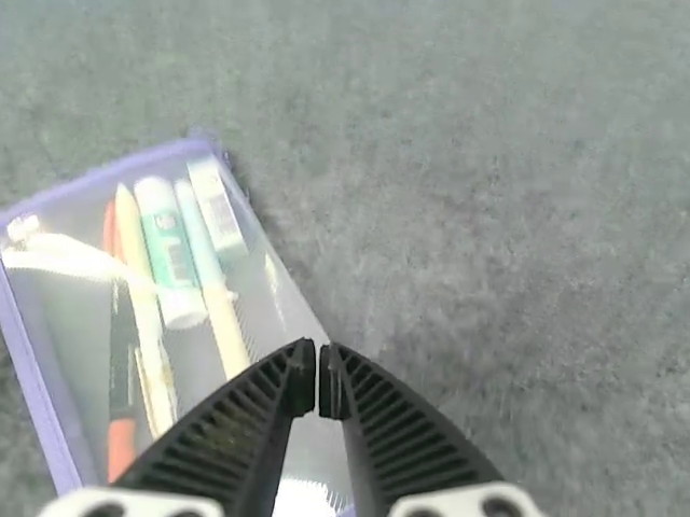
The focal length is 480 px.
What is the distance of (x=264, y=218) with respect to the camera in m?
0.284

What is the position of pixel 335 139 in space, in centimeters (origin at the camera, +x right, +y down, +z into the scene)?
(-1.3, -7.9, 32.0)

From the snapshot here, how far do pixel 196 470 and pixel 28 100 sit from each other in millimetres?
328

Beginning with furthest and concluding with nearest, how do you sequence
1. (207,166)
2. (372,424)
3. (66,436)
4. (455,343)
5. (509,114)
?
1. (509,114)
2. (207,166)
3. (455,343)
4. (66,436)
5. (372,424)

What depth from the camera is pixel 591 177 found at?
12.66 inches

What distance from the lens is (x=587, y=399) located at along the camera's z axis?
245mm

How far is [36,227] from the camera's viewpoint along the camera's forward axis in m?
0.265

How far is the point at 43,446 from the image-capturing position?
0.697 feet

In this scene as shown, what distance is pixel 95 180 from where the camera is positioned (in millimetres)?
283

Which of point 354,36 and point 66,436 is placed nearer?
point 66,436

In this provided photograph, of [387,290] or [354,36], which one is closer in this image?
[387,290]

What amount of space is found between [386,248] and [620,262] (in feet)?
0.456

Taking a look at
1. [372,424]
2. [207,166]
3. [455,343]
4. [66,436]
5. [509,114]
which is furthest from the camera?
[509,114]

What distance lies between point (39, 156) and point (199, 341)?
0.160 meters

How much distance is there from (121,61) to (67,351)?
0.695ft

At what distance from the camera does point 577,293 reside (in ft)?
0.904

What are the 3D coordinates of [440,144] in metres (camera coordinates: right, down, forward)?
(0.057, -0.076, 0.325)

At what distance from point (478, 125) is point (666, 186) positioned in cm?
13.0

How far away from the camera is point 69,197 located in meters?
0.277

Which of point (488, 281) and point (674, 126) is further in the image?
point (674, 126)

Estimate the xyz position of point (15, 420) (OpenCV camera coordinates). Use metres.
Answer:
(-0.152, 0.072, 0.217)

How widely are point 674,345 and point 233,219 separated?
253 mm

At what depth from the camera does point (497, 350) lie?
254 mm
